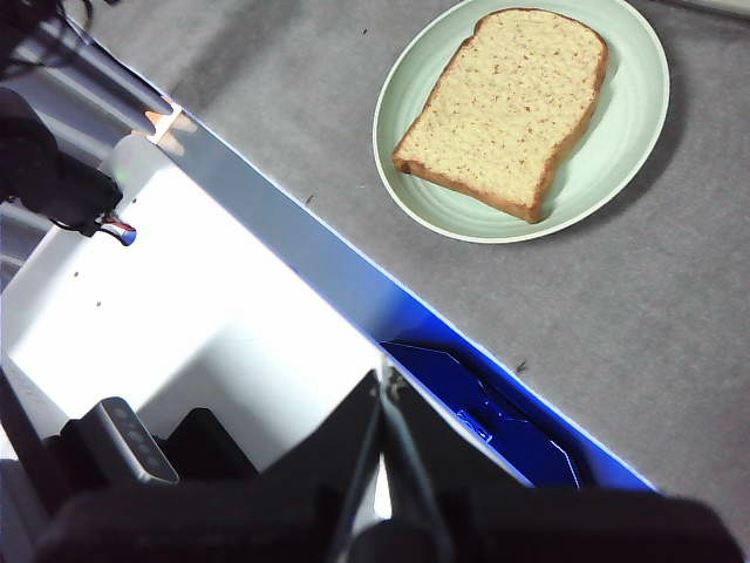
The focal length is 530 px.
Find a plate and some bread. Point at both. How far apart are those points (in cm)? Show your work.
Plate: at (618, 141), depth ≈ 34.2 cm
Bread: at (511, 102), depth ≈ 35.9 cm
Difference in the image plane ≈ 7.2 cm
Depth difference = 35.9 - 34.2 = 1.7 cm
Straight-line distance = sqrt(difference in the image plane^2 + depth difference^2) = sqrt(7.2^2 + 1.7^2) = 7.4 cm
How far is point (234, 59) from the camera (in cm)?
50.9
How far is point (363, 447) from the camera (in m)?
0.092
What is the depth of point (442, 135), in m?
0.373
